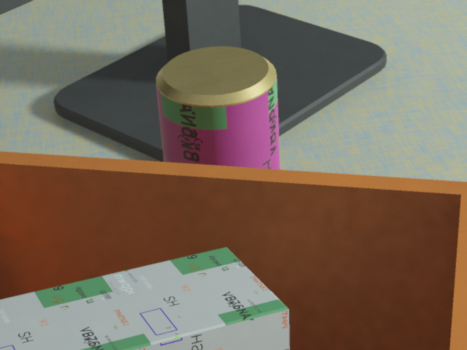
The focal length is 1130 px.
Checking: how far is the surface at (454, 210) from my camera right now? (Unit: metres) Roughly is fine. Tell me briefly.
Roughly 0.51 meters.

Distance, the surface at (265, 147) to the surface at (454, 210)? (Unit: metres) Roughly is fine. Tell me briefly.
About 0.14 meters, straight-line.

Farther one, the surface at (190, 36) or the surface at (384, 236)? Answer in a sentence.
The surface at (190, 36) is more distant.

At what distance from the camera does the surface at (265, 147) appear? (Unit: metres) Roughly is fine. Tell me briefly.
Approximately 0.62 meters.

